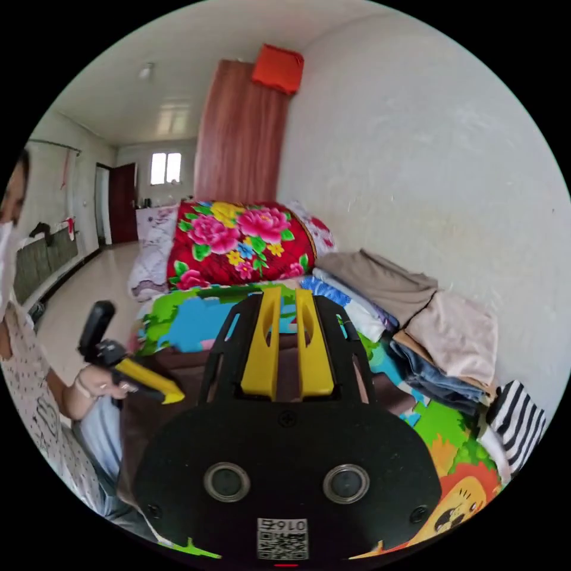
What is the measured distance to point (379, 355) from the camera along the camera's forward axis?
0.547m

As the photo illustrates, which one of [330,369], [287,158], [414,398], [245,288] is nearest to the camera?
[330,369]

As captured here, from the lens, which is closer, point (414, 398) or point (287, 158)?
point (414, 398)

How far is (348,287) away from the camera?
731mm

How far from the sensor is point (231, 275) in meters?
0.819

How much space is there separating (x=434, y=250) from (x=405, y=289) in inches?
12.60

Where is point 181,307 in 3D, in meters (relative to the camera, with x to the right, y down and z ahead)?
(-0.449, 0.065, 0.625)

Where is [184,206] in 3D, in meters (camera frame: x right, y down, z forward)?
(-0.699, -0.576, 0.923)

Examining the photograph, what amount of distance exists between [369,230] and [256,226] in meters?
0.728

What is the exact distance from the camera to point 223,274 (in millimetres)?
797

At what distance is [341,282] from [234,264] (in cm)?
53.7

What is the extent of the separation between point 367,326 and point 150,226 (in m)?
1.302

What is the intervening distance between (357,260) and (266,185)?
1.389 m

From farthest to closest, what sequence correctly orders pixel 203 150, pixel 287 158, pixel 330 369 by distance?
1. pixel 287 158
2. pixel 203 150
3. pixel 330 369

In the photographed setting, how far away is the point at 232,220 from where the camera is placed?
3.259ft

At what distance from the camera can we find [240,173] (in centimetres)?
140.6

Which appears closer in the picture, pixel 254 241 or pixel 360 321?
pixel 360 321

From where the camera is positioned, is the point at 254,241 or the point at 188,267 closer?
the point at 188,267

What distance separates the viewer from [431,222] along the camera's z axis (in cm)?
64.2

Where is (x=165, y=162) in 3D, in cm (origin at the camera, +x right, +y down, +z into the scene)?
(-350.3, -365.6, 313.6)

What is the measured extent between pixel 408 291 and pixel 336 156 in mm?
1121

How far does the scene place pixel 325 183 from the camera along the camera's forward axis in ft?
3.902

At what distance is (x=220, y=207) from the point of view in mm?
1024
